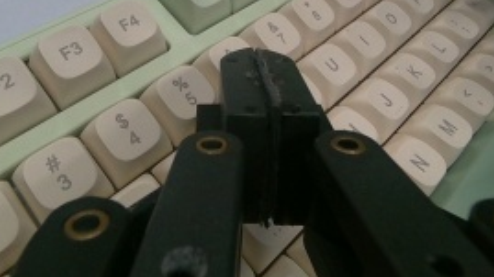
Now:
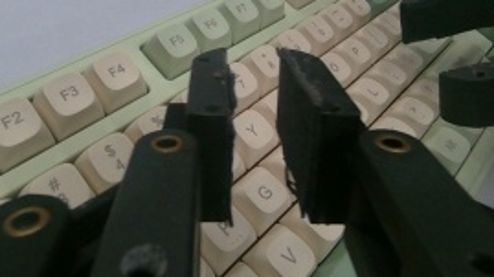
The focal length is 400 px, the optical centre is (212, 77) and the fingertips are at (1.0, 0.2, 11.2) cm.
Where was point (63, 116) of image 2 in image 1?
[64, 79]
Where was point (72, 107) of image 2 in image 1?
[75, 68]
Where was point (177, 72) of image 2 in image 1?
[203, 25]
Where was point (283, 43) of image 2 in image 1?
out of view
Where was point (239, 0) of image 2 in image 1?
out of view
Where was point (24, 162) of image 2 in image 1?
[19, 135]
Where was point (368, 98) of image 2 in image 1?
[434, 54]
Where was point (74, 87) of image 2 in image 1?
[77, 43]
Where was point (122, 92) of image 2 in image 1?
[136, 49]
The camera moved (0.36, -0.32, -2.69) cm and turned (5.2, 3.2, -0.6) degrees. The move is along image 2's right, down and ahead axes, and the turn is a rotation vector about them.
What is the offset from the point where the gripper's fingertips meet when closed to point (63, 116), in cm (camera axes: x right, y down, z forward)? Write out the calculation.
Same point in image 1: (64, 79)
Lens distortion: small
Corrected for the turn = (64, 79) rotated by (-5.2, -3.2, 0.6) degrees = (37, 114)
Parallax in x = 37 - 63 = -26 px
Pixels from centre = 37 - 212 = -175 px
Depth = (focal length * move right - pixels from centre * move ahead) / parallax = (400 * 0.36 - (-175) * (-2.69)) / (-26) = (144 - 470.75) / (-26) = -326.75 / (-26) = 12.6 cm
Right of the camera = (x - centre x) * depth / focal length = (63 - 212) * 12.6 / 400 = -4.7 cm
Down from the camera = (y - centre y) * depth / focal length = (116 - 77) * 12.6 / 400 = 1.2 cm
Offset = (right, down, depth) - fingertips = (-4.7, 1.2, 12.6) - (1.0, 0.2, 11.2) = (-5.7, 1.0, 1.4) cm
Between the fingers? no
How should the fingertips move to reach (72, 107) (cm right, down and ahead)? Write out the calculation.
Same point in image 1: (75, 68)
Lens distortion: small
Corrected for the turn = (75, 68) rotated by (-5.2, -3.2, 0.6) degrees = (49, 103)
Parallax in x = 49 - 72 = -23 px
Pixels from centre = 49 - 212 = -163 px
Depth = (focal length * move right - pixels from centre * move ahead) / parallax = (400 * 0.36 - (-163) * (-2.69)) / (-23) = (144 - 438.47) / (-23) = -294.47 / (-23) = 12.8 cm
Right of the camera = (x - centre x) * depth / focal length = (72 - 212) * 12.8 / 400 = -4.5 cm
Down from the camera = (y - centre y) * depth / focal length = (107 - 77) * 12.8 / 400 = 1.0 cm
Offset = (right, down, depth) - fingertips = (-4.5, 1.0, 12.8) - (1.0, 0.2, 11.2) = (-5.5, 0.8, 1.6) cm
Between the fingers? no
